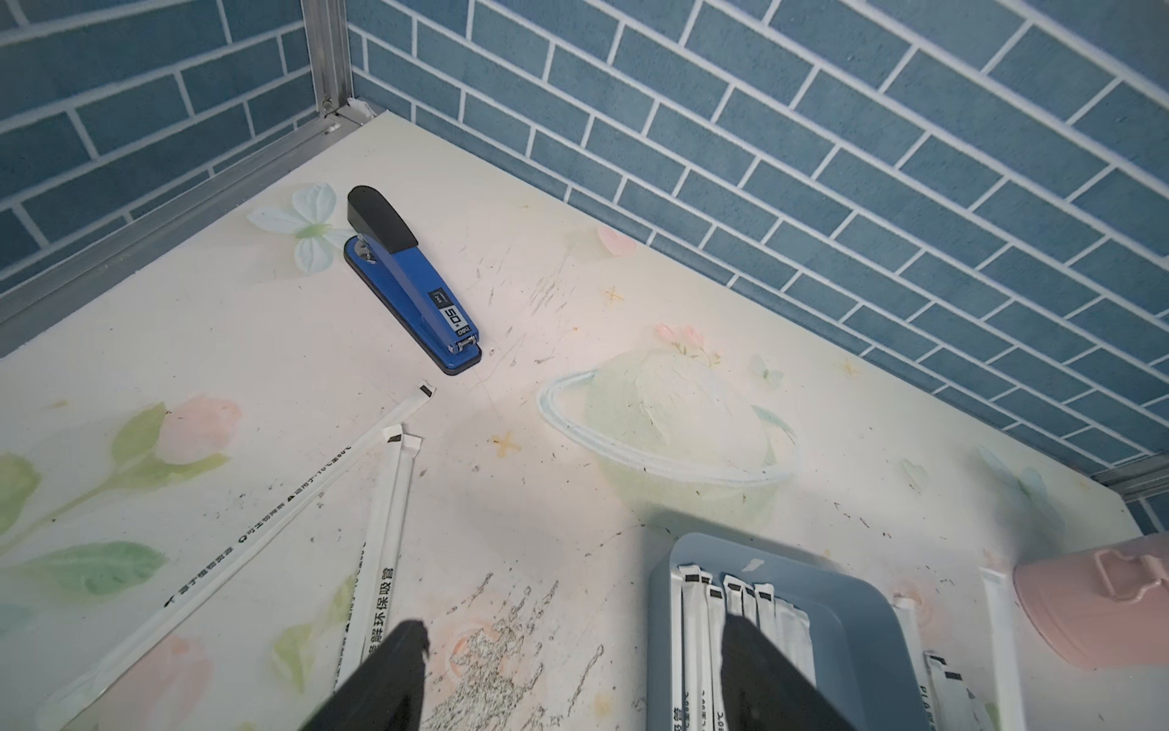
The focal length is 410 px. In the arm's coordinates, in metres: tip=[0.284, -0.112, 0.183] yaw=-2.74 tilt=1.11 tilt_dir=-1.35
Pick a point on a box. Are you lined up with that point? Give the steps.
Box: at (853, 634)
Going straight down, the gripper lands at: (462, 667)
Error right in the picture ≈ 0.291 m
Error up in the picture ≈ 0.024 m
Picture right, in the arm's axes = (cos(yaw), sin(yaw)) = (cos(-2.74), sin(-2.74)) = (-0.920, -0.391)
Picture up, in the arm's axes = (-sin(yaw), cos(yaw)) = (0.391, -0.920)
Move = error right × picture right + error up × picture up = 0.291 × (-0.920, -0.391) + 0.024 × (0.391, -0.920) = (-0.258, -0.136) m
New position = tip + move = (0.284, -0.112) + (-0.258, -0.136) = (0.026, -0.248) m
Distance to move = √((-0.258)² + (-0.136)²) = 0.292 m
Lined up (within 0.02 m)? 0.292 ≥ 0.02, so no
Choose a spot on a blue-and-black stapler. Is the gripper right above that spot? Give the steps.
Blue-and-black stapler: at (410, 286)
Going straight down, the gripper lands at: (462, 667)
Error right in the picture ≈ -0.079 m
Error up in the picture ≈ 0.229 m
Picture right, in the arm's axes = (cos(yaw), sin(yaw)) = (cos(-2.74), sin(-2.74)) = (-0.920, -0.391)
Picture up, in the arm's axes = (-sin(yaw), cos(yaw)) = (0.391, -0.920)
Move = error right × picture right + error up × picture up = -0.079 × (-0.920, -0.391) + 0.229 × (0.391, -0.920) = (0.162, -0.180) m
New position = tip + move = (0.284, -0.112) + (0.162, -0.180) = (0.446, -0.292) m
Distance to move = √(0.162² + (-0.180)²) = 0.242 m
Lined up (within 0.02 m)? 0.242 ≥ 0.02, so no
